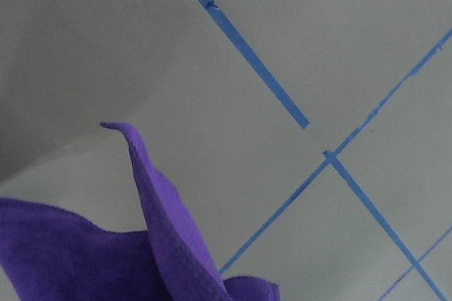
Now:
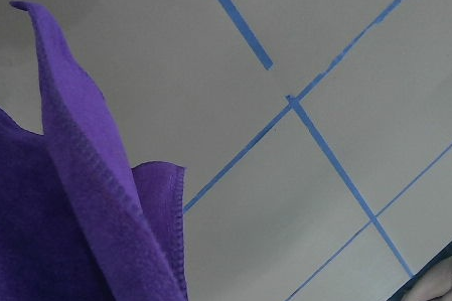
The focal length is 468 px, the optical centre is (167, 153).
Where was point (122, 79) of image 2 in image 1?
[161, 150]
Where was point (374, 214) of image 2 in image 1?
[417, 259]
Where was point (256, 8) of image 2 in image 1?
[291, 73]
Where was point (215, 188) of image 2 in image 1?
[254, 246]
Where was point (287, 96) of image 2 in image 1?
[324, 152]
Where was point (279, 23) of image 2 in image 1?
[314, 85]
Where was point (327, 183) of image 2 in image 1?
[367, 232]
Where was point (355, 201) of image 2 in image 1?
[396, 248]
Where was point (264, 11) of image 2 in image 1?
[299, 75]
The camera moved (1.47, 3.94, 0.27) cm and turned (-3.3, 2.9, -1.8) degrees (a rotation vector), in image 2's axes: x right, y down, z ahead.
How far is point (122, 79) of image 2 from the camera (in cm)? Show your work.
Match in image 1: (161, 150)
Lens distortion: small
Without the rotation = (161, 150) rotated by (3.3, -2.9, 1.8) degrees = (138, 122)
Disparity in y = 122 − 79 = 43 px
Pixels from centre = 122 − 153 = -31 px
Depth = (focal length × move down − pixels from centre × move ahead) / disparity = (468 × 3.94 − (-31) × 0.27) / 43 = (1843.92 − (-8.37)) / 43 = 1852.29 / 43 = 43.1 cm
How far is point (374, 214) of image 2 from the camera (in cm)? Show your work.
Match in image 1: (417, 259)
Lens distortion: small
Without the rotation = (417, 259) rotated by (3.3, -2.9, 1.8) degrees = (382, 236)
Disparity in y = 236 − 214 = 22 px
Pixels from centre = 236 − 153 = 83 px
Depth = (focal length × move down − pixels from centre × move ahead) / disparity = (468 × 3.94 − 83 × 0.27) / 22 = (1843.92 − 22.41) / 22 = 1821.51 / 22 = 82.8 cm
